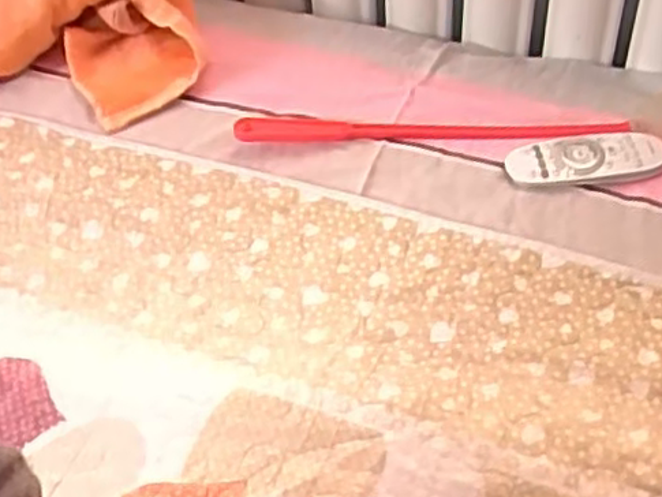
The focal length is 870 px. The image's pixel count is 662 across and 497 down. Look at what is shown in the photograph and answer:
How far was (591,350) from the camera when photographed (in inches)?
23.79

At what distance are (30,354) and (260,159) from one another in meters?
0.243

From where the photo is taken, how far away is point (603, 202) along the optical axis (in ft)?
2.255

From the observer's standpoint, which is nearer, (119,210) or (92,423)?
(92,423)

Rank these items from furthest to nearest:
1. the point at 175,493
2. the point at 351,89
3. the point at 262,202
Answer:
the point at 351,89 → the point at 262,202 → the point at 175,493

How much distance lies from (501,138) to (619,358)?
0.225 m

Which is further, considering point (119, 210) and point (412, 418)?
point (119, 210)

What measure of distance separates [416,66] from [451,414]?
397 mm

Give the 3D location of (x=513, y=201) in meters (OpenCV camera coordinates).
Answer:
(0.148, -0.038, 0.691)

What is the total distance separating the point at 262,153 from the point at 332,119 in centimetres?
6.9

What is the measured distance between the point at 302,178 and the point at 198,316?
6.21 inches

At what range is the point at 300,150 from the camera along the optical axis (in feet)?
2.449

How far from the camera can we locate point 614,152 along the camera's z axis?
0.699 metres

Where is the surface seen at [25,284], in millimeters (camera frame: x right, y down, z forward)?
(-240, 28, 696)

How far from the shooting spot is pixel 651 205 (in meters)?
0.681

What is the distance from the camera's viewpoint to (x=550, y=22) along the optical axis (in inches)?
34.81

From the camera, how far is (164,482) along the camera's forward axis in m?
0.579

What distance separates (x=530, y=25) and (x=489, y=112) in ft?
0.732

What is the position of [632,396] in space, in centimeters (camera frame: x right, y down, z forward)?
(20.6, 10.1, 58.2)

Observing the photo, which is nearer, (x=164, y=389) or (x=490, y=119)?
(x=164, y=389)

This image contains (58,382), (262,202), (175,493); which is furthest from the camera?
(262,202)

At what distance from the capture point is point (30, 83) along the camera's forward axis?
0.841m

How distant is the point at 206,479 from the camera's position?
1.889 feet
